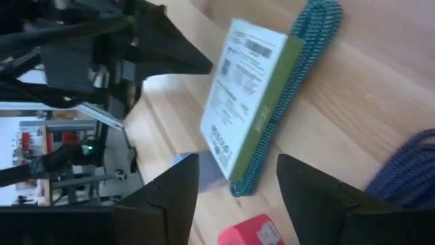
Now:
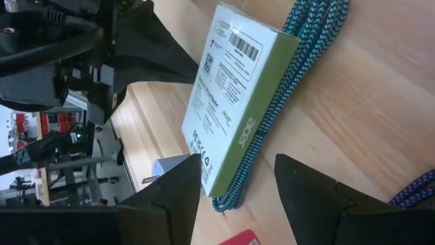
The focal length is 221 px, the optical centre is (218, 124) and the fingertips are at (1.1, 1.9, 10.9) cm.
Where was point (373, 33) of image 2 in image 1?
[362, 34]
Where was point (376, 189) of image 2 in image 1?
[374, 161]
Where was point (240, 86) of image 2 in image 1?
[256, 80]
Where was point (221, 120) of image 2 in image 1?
[239, 111]
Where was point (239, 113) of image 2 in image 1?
[256, 103]
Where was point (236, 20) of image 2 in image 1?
[250, 29]
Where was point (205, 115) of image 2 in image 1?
[224, 110]
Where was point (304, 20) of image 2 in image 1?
[306, 26]
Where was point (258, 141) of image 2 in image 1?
[271, 128]
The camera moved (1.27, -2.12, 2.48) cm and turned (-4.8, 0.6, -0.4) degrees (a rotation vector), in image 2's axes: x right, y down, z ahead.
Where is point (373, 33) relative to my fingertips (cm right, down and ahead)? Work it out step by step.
Match in image 1: (362, 34)
Lens distortion: small
Corrected for the turn = (362, 34) rotated by (4.8, -0.6, 0.4) degrees = (365, 13)
Shift in y = 13 − 33 = -20 px
Pixels from centre = 13 − 124 = -111 px
Depth = (focal length × move down − pixels from centre × move ahead) ÷ shift = (221 × (-2.12) − (-111) × 2.48) ÷ (-20) = (-468.52 − (-275.28)) ÷ (-20) = -193.24 ÷ (-20) = 9.7 cm
Right of the camera = (x − centre x) × depth ÷ focal length = (373 − 218) × 9.7 ÷ 221 = 6.8 cm
Down from the camera = (y − centre y) × depth ÷ focal length = (33 − 124) × 9.7 ÷ 221 = -4.0 cm
From the fingertips = (right, down, depth) − fingertips = (6.8, -4.0, 9.7) − (1.1, 1.9, 10.9) = (5.7, -5.9, -1.2) cm
Would the fingertips close on that exact spot? no
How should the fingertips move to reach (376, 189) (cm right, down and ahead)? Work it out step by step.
Match in image 1: (374, 161)
Lens distortion: small
Corrected for the turn = (374, 161) rotated by (4.8, -0.6, 0.4) degrees = (369, 143)
Shift in y = 143 − 189 = -46 px
Pixels from centre = 143 − 124 = 19 px
Depth = (focal length × move down − pixels from centre × move ahead) ÷ shift = (221 × (-2.12) − 19 × 2.48) ÷ (-46) = (-468.52 − 47.12) ÷ (-46) = -515.64 ÷ (-46) = 11.2 cm
Right of the camera = (x − centre x) × depth ÷ focal length = (376 − 218) × 11.2 ÷ 221 = 8.0 cm
Down from the camera = (y − centre y) × depth ÷ focal length = (189 − 124) × 11.2 ÷ 221 = 3.3 cm
From the fingertips = (right, down, depth) − fingertips = (8.0, 3.3, 11.2) − (1.1, 1.9, 10.9) = (6.9, 1.4, 0.3) cm
Would the fingertips close on that exact spot? no
